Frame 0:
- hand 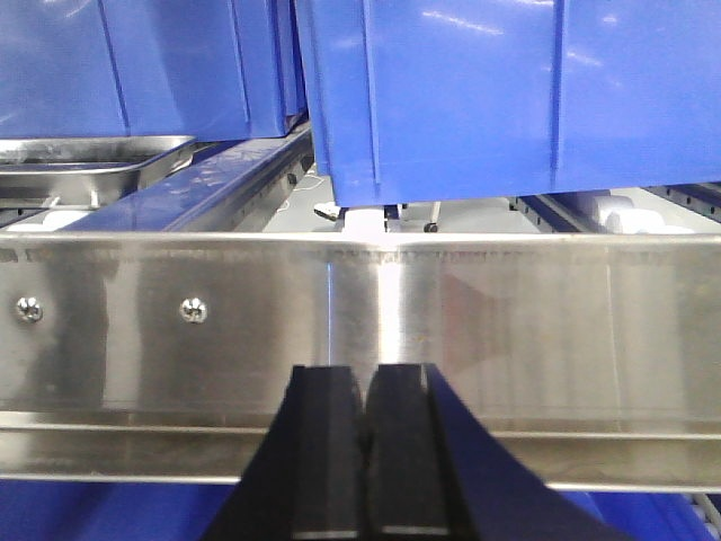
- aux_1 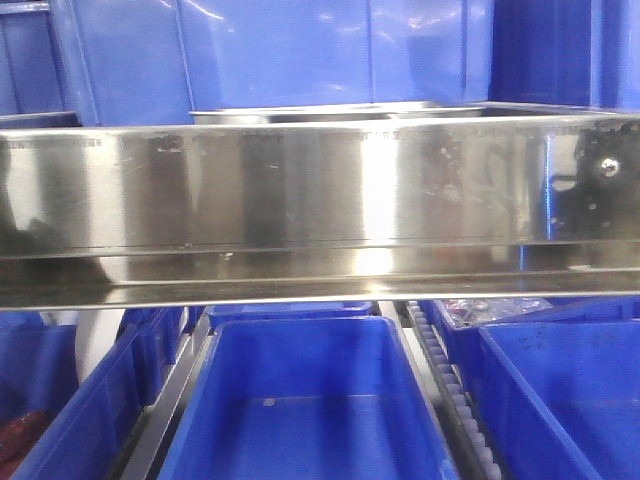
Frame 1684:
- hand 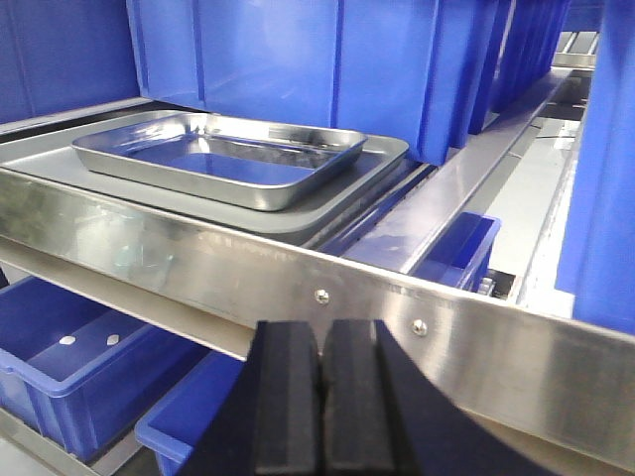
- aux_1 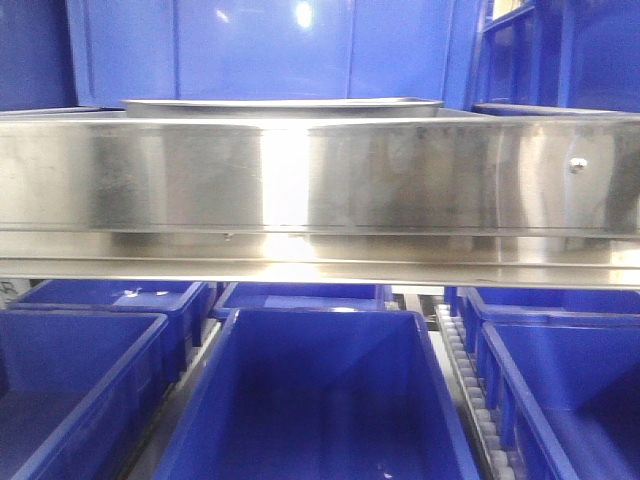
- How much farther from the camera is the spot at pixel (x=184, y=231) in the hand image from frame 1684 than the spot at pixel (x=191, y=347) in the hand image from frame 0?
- 105 mm.
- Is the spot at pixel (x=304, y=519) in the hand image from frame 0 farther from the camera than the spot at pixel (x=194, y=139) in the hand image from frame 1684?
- No.
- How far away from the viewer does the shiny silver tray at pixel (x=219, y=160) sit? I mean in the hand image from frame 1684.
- Approximately 505 mm.
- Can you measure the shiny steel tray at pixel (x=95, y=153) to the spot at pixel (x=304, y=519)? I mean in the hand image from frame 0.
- Approximately 497 mm.
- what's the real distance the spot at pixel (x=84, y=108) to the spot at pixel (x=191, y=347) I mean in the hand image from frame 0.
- Approximately 374 mm.
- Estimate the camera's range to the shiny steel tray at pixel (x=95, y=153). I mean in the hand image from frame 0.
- Approximately 496 mm.
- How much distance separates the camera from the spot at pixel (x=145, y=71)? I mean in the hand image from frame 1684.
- Approximately 664 mm.
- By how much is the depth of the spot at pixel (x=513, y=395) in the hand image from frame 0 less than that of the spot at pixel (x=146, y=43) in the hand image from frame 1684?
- 439 mm.
